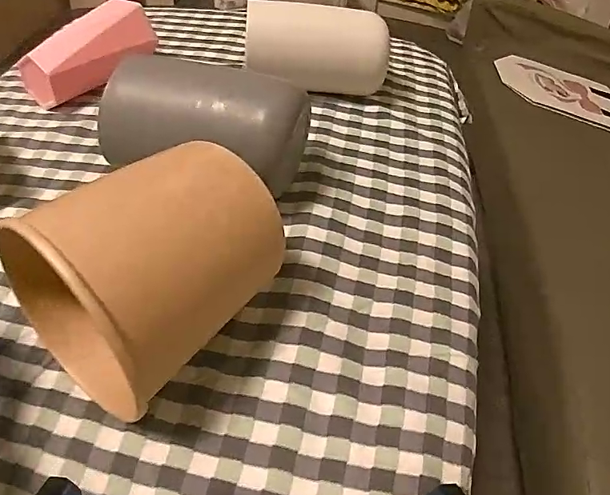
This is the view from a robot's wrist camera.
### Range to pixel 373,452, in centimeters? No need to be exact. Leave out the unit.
18

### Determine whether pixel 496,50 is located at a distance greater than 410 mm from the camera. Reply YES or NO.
YES

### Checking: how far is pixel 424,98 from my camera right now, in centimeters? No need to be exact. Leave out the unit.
38

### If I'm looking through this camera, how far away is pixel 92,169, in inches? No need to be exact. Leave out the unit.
11

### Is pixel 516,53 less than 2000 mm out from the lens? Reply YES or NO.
YES

